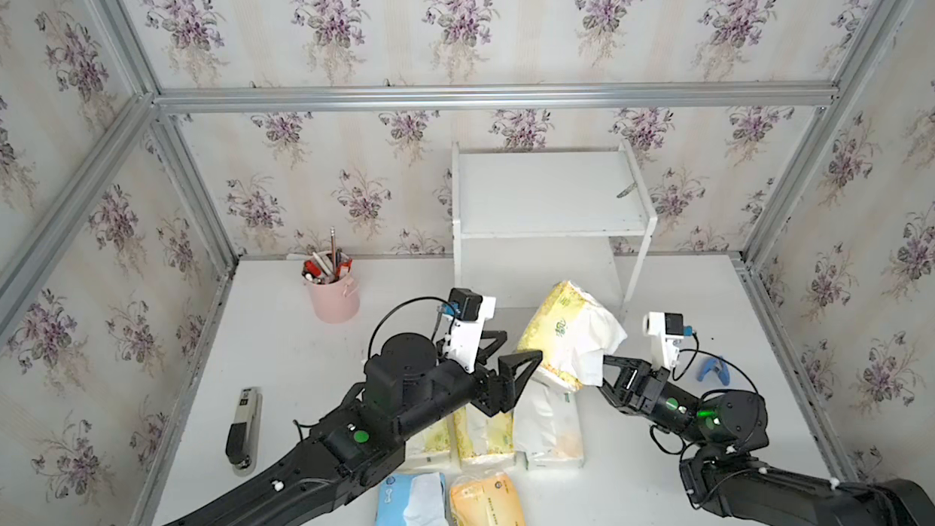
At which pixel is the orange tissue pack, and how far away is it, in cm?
(487, 509), 84.1 cm
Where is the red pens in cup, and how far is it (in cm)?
(323, 268), 107.0 cm
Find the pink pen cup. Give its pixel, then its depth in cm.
(339, 300), 105.7 cm
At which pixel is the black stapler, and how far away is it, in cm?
(244, 444), 88.2 cm
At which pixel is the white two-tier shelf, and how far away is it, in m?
(531, 221), 0.807 m
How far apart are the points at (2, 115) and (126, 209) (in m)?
0.250
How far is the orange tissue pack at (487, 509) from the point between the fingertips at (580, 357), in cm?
29.1
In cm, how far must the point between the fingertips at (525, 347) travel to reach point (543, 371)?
3.9
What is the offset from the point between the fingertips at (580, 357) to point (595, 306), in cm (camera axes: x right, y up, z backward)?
2.2, 6.8, -0.2
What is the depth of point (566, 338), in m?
0.696
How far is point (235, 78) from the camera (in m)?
0.954
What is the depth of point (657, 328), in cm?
72.2
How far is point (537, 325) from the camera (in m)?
0.703
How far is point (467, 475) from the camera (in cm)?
87.7
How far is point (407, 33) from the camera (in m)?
0.911
